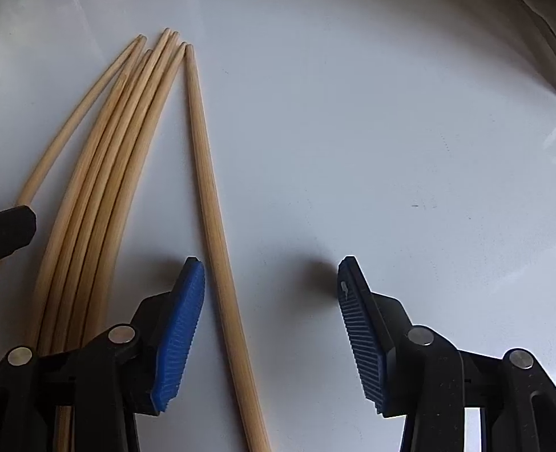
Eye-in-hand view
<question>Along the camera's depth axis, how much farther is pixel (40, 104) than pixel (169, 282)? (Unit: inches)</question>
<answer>Just about 1.7 in.</answer>
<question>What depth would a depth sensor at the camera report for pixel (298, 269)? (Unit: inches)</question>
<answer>Roughly 5.2 in from the viewpoint.</answer>
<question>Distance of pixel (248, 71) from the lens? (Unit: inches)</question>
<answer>I'd say 6.9 in.</answer>
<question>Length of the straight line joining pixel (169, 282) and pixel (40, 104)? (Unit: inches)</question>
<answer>~5.8 in</answer>
